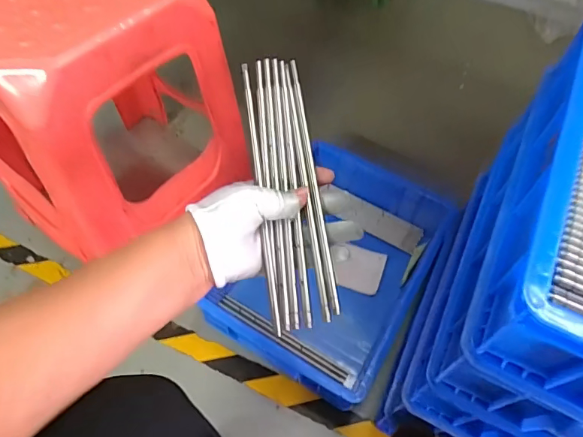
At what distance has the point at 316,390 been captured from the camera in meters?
0.697

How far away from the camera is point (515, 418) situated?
0.409 metres

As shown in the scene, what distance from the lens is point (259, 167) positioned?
1.294 feet

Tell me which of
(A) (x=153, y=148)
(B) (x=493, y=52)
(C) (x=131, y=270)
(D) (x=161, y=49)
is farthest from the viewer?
(B) (x=493, y=52)

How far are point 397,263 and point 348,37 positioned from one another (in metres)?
0.840

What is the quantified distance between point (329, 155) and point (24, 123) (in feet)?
1.742

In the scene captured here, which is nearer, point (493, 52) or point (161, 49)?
point (161, 49)

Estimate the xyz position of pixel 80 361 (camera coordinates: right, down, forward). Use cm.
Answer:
(-13.7, 9.3, 28.2)

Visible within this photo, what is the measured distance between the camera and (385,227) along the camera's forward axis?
0.870 metres

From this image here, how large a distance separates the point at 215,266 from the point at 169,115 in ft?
2.550

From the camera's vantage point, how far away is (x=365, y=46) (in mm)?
1358

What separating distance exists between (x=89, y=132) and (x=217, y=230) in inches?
11.16

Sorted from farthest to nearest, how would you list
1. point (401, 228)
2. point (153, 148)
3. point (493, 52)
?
point (493, 52) → point (153, 148) → point (401, 228)

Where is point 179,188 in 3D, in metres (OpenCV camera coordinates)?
(-0.183, -0.048, 0.711)

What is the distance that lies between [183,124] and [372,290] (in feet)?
1.895

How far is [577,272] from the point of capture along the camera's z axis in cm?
32.2

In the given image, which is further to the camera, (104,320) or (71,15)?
(71,15)

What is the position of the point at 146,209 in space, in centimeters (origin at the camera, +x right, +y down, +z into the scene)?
(-22.2, -1.3, 66.9)

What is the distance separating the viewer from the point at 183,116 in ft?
3.388

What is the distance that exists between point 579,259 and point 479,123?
0.927 m

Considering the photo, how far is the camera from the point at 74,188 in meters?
0.541

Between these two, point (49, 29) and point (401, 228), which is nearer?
point (49, 29)

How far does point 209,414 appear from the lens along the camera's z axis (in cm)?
64.8
